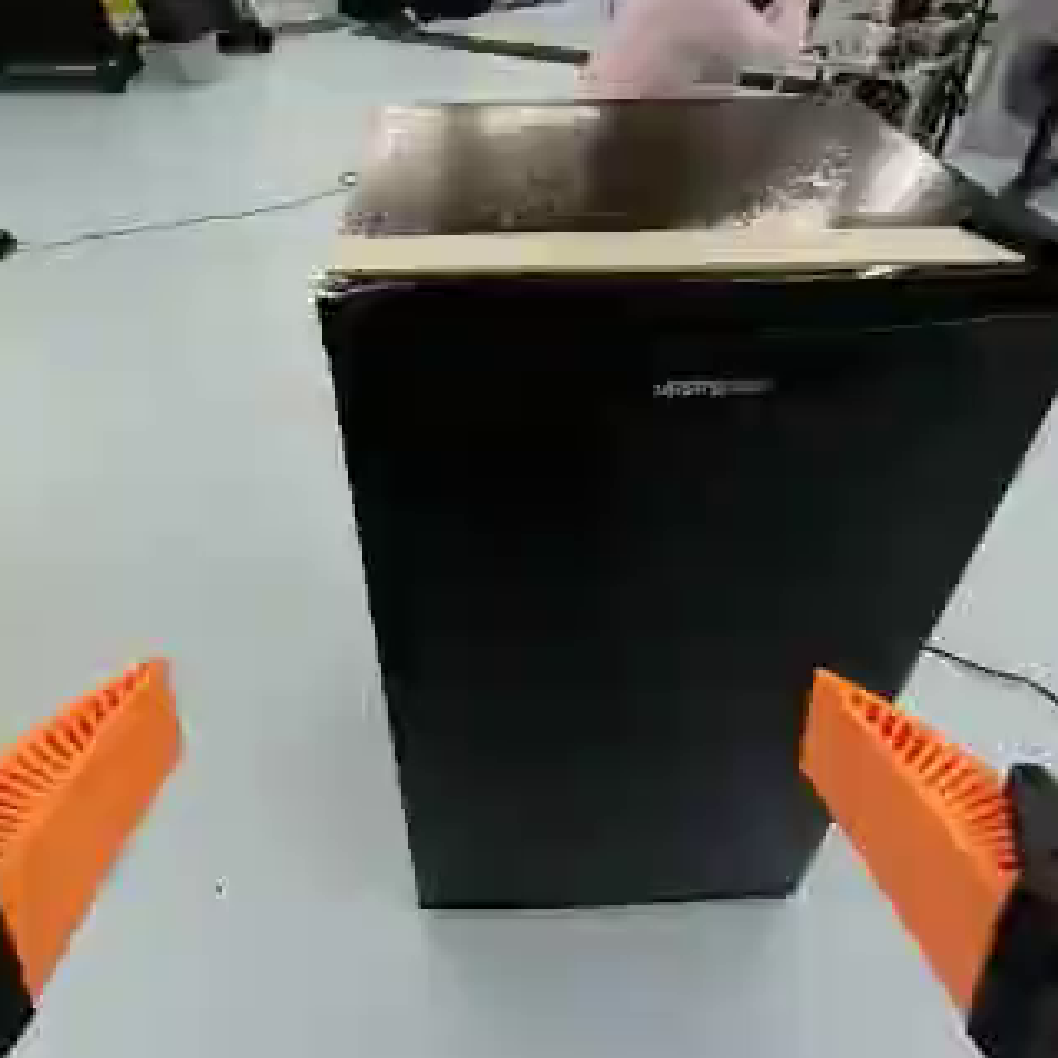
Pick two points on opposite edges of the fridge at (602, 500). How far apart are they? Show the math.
True size ≈ 45.6 cm
Edge pixels: (354, 514), (1013, 479)
Size in pixels = √((1013 − 354)² + (514 − 479)²) = 660 px
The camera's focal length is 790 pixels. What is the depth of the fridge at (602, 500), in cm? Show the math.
Distance = focal length × true size / size in pixels = 790 × 45.6 / 660 = 54.6 cm
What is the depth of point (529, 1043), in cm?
83.7
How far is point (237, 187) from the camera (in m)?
2.90
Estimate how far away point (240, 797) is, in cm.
105.1
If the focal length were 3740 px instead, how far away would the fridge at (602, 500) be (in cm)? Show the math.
Distance = focal length × true size / size in pixels = 3740 × 45.6 / 660 = 258.4 cm
